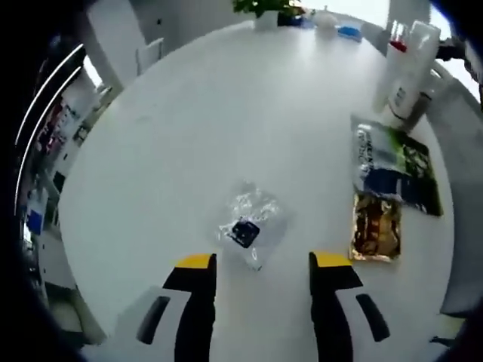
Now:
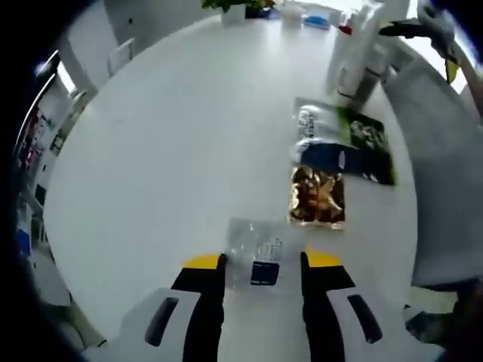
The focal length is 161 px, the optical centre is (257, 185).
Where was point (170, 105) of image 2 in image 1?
[210, 109]
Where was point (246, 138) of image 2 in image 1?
[305, 156]
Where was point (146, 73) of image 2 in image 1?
[179, 74]
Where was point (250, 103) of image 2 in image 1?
[304, 116]
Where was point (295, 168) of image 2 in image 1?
[357, 195]
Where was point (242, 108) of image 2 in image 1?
[297, 121]
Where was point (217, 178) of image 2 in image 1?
[272, 201]
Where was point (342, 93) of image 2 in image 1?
[396, 114]
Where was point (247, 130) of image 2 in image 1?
[305, 147]
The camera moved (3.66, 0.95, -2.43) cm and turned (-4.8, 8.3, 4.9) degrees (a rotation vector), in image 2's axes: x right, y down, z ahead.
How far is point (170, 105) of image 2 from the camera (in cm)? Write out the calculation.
In image 1: (210, 109)
Lens distortion: too large to triangulate
Estimated depth ≈ 22.6 cm
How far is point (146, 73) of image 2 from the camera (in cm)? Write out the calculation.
In image 1: (179, 74)
Lens distortion: too large to triangulate
Estimated depth ≈ 31.3 cm
